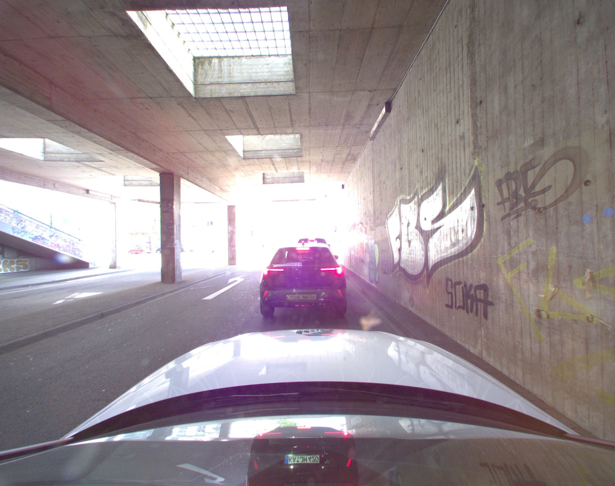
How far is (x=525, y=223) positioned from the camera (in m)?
2.21

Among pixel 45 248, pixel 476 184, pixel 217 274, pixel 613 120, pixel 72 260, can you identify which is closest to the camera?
pixel 613 120

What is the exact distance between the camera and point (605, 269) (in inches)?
63.6

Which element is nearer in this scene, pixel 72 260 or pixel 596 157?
pixel 596 157

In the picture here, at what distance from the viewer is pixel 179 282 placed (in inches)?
345

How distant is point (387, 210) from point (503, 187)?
365 centimetres

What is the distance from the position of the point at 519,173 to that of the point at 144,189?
16.4m

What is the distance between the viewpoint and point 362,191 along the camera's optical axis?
8.95 m

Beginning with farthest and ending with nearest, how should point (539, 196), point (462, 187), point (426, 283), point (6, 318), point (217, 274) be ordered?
point (217, 274) → point (6, 318) → point (426, 283) → point (462, 187) → point (539, 196)

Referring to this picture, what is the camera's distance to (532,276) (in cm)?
213

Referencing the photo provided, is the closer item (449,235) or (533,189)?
(533,189)

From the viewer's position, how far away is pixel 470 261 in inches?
116

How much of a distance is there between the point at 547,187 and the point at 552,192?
0.06m

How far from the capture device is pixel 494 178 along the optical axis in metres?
2.56

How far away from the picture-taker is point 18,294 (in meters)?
7.76

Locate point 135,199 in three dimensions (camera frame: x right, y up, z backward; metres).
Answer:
(-12.85, 2.99, -16.73)

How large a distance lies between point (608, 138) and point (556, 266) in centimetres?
96

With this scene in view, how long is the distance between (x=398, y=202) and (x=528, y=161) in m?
3.20

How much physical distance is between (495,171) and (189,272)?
1333 cm

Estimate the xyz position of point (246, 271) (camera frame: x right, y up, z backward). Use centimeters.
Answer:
(-359, -163, -1257)

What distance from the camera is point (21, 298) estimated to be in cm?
702

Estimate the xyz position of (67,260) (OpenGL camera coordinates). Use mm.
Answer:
(-16170, -1258, -15207)

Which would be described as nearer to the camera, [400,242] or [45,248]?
[400,242]
